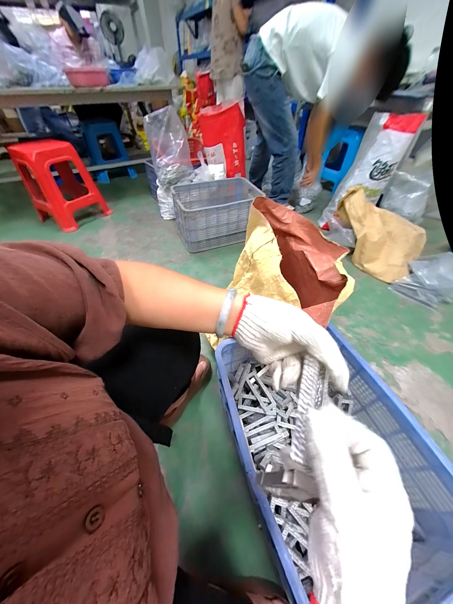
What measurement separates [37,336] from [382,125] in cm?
173.9

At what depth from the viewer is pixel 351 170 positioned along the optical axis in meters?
1.34

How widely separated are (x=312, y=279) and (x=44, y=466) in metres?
0.68

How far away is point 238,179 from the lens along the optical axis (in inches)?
55.03

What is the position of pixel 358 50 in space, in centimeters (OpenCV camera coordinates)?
(67.6, -129.0, 107.8)

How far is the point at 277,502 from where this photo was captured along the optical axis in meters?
0.48

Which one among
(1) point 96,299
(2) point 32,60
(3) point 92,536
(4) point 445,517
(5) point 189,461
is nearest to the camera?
(3) point 92,536

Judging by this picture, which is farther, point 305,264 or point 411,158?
point 411,158

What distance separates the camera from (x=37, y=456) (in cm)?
14.2

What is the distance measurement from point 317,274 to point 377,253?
0.84 m

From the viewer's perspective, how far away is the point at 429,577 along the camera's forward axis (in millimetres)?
348

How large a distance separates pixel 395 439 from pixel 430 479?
0.256 feet

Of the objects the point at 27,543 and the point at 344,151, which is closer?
the point at 27,543

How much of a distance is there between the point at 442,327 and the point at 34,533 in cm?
134.6

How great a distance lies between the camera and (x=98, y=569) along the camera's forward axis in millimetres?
138

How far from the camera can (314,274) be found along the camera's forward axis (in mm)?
641

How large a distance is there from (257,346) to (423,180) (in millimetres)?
1880

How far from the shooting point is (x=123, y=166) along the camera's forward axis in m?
2.09

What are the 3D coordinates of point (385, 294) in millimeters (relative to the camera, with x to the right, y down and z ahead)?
(806, -39, 1067)

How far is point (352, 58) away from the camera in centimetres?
111.0

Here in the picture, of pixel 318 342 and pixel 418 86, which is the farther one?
pixel 418 86

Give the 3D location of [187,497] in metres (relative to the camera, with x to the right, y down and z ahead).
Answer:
(-0.108, 0.534, 0.574)

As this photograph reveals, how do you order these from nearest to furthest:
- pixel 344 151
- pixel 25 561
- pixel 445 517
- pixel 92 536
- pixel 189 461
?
pixel 25 561
pixel 92 536
pixel 445 517
pixel 189 461
pixel 344 151
